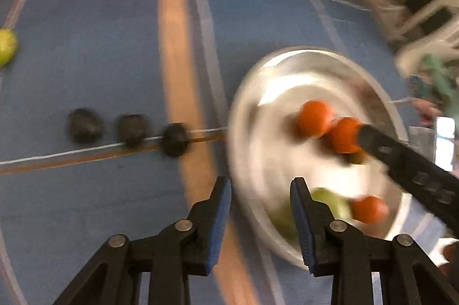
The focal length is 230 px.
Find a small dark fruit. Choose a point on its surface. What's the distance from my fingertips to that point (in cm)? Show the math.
Where the fingertips would meet: pixel (257, 181), depth ≈ 13.1 cm
Small dark fruit: pixel (175, 137), depth ≈ 15.6 cm
Forward = object depth - fingertip depth = 15.6 - 13.1 = 2.5 cm
Right of the fingertips ≈ -5.9 cm
Down from the fingertips ≈ -2.4 cm
Total distance = √(forward² + right² + down²) = √(2.5² + (-5.9)² + (-2.4)²) = 6.8 cm
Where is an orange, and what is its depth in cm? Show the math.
Location: (314, 119)
Opposite edges: (308, 137), (321, 101)
Apparent size = √((321 - 308)² + (137 - 101)²) = 38 px
Actual size ≈ 3.6 cm
Distance from the camera = focal length × actual size / apparent size = 230 × 3.6 / 38 = 21.8 cm
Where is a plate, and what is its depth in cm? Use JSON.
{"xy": [267, 154], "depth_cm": 20.3}
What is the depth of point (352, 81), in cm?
26.1
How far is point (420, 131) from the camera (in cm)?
32.2
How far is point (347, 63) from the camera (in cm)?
25.1
